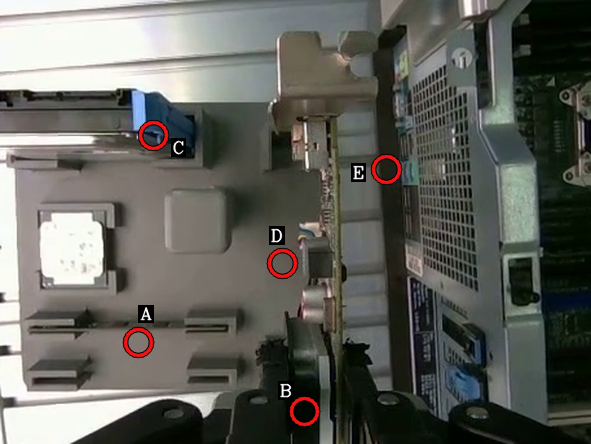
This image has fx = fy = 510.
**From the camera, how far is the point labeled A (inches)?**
14.6 inches.

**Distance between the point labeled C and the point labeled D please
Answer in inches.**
6.6 inches.

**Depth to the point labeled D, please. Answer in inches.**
14.6 inches.

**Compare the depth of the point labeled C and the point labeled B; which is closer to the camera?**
The point labeled B.

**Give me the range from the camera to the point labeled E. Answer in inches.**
14.0 inches.

